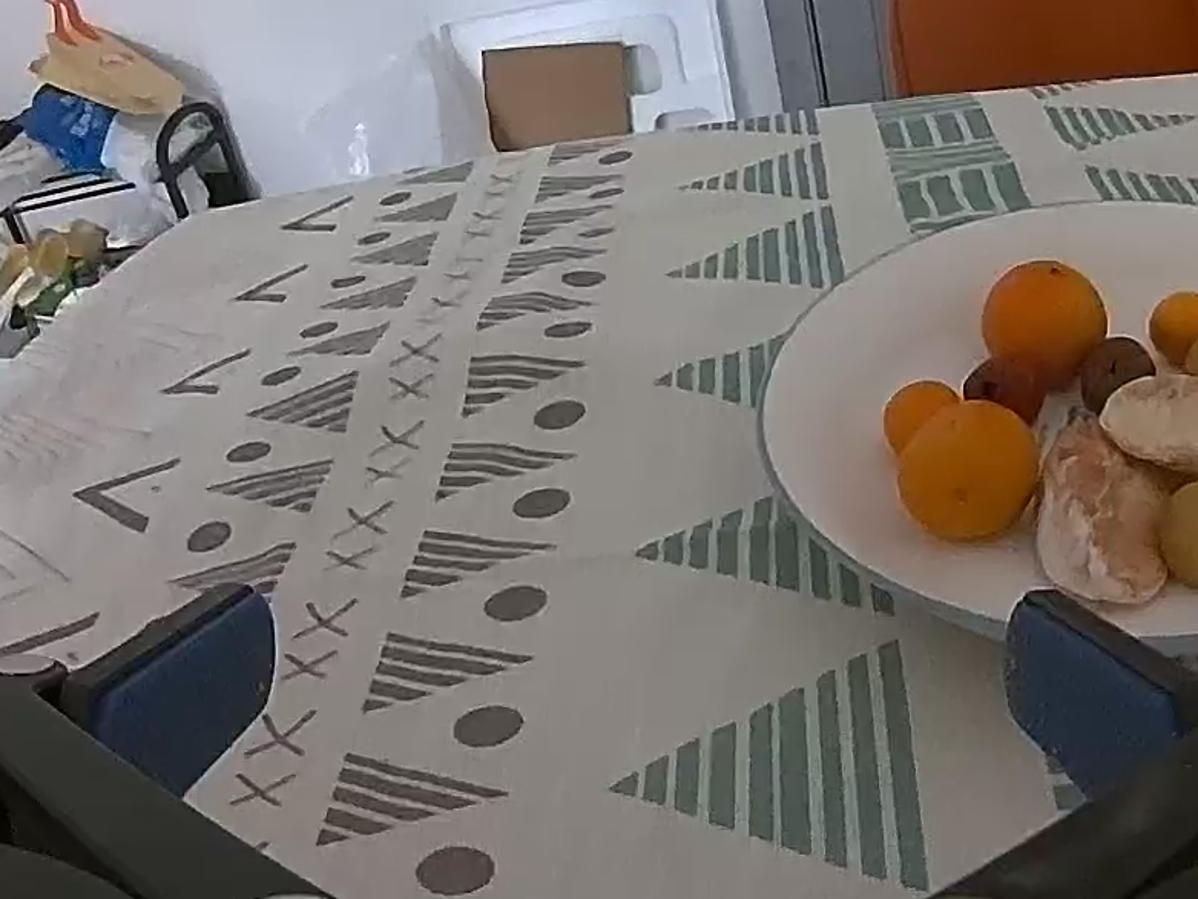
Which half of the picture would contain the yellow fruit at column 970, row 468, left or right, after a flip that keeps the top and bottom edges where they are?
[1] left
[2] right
[1] left

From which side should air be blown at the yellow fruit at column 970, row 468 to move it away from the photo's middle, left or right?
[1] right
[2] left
[2] left

